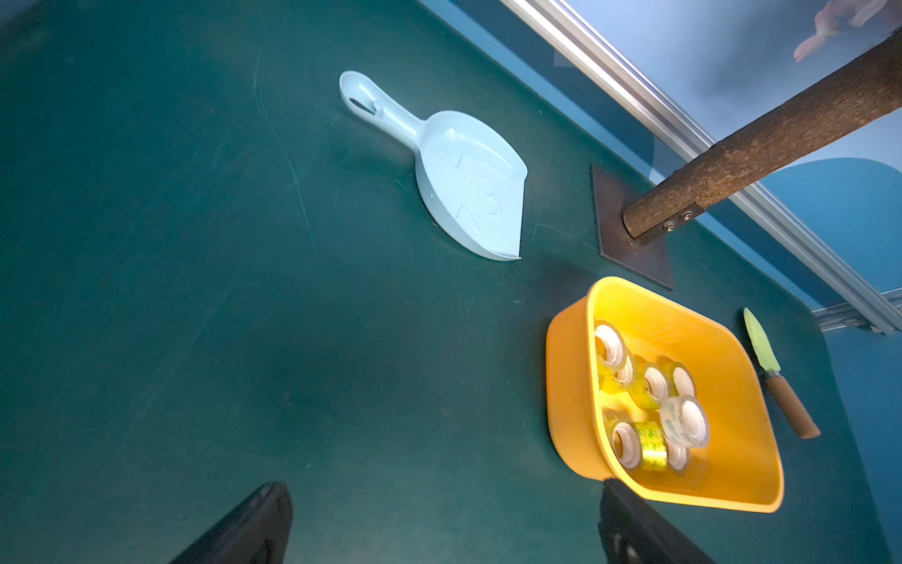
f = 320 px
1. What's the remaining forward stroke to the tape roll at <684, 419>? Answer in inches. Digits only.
6.0
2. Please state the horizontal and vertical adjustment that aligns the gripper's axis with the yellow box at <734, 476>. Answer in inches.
right by 11.0, down by 7.4
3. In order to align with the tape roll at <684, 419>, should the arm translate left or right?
right
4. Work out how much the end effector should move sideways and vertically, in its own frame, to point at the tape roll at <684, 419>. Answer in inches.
right by 8.8, down by 5.4
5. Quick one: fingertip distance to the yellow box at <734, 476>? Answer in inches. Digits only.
14.3
